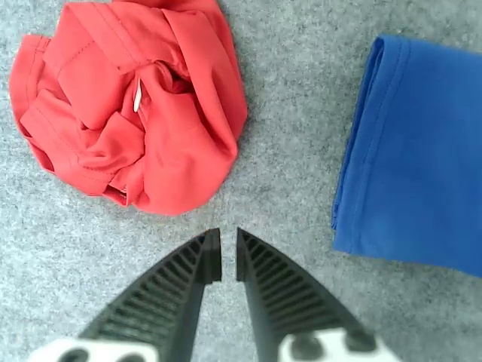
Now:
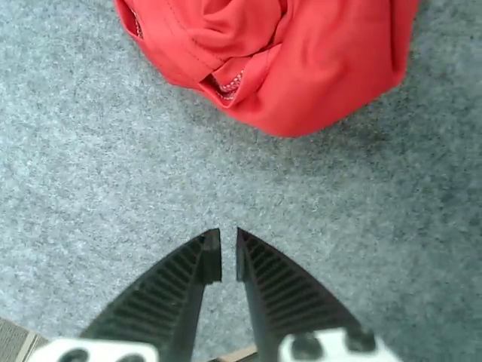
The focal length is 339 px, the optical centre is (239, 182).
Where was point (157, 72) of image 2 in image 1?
[78, 190]
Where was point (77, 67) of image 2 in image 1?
[20, 202]
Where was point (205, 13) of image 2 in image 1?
[86, 147]
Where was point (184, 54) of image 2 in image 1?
[82, 178]
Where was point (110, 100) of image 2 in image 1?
[50, 220]
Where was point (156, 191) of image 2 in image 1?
[104, 281]
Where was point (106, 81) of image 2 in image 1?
[43, 206]
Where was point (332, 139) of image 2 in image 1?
[228, 201]
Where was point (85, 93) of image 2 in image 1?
[30, 220]
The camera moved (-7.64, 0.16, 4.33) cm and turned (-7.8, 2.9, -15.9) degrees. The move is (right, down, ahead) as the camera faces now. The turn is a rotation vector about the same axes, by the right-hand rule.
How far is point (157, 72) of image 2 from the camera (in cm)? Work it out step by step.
In image 1: (78, 190)
Lens distortion: small
Without the rotation = (78, 190) rotated by (7.8, -2.9, 15.9) degrees = (65, 95)
Parallax in x = 65 - 157 = -92 px
Pixels from centre = 65 - 239 = -174 px
Depth = (focal length * move right - pixels from centre * move ahead) / parallax = (339 * (-7.64) - (-174) * 4.33) / (-92) = (-2589.96 - (-753.42)) / (-92) = -1836.54 / (-92) = 20.0 cm
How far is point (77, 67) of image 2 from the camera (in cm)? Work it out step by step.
In image 1: (20, 202)
Lens distortion: small
Without the rotation = (20, 202) rotated by (7.8, -2.9, 15.9) degrees = (1, 90)
Parallax in x = 1 - 77 = -76 px
Pixels from centre = 1 - 239 = -238 px
Depth = (focal length * move right - pixels from centre * move ahead) / parallax = (339 * (-7.64) - (-238) * 4.33) / (-76) = (-2589.96 - (-1030.54)) / (-76) = -1559.42 / (-76) = 20.5 cm
